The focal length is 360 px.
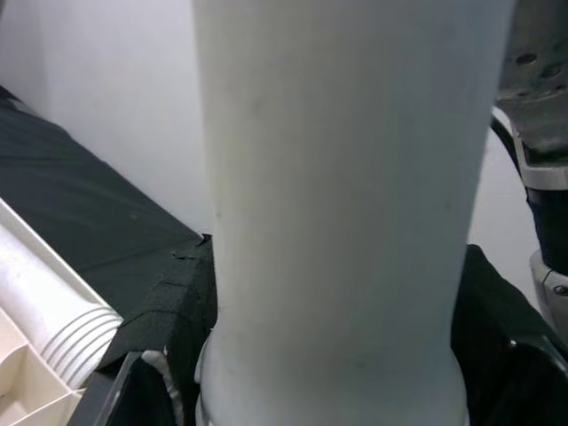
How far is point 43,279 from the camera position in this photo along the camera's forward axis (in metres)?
0.202

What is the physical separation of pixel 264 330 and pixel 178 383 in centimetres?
1.9

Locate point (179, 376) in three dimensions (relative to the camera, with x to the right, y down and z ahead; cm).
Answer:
(-1.8, 2.8, 6.2)

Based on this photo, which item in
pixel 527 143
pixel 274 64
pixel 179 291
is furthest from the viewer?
pixel 527 143

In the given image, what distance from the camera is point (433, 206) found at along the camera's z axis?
5.5 centimetres

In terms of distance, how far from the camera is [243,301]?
58mm

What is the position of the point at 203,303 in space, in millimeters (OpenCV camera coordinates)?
(-16, 18, 71)

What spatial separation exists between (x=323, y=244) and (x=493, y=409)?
0.043 m

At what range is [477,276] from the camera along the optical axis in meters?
0.072

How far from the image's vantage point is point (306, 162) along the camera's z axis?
0.051 meters

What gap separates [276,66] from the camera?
0.157ft

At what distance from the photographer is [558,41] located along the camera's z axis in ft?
0.357

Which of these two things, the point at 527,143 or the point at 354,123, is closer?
the point at 354,123

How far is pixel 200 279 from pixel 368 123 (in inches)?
1.80

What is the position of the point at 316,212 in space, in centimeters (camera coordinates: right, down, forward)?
(0.5, 0.0, 5.4)

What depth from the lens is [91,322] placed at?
0.186 meters

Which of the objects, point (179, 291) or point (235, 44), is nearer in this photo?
point (235, 44)

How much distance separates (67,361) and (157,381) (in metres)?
0.143

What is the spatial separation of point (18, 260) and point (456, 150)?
240mm

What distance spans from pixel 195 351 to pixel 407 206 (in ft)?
0.154

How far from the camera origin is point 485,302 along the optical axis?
0.217ft

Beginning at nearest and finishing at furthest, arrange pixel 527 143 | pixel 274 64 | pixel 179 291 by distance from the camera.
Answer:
1. pixel 274 64
2. pixel 179 291
3. pixel 527 143

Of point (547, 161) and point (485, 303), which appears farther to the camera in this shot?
point (547, 161)
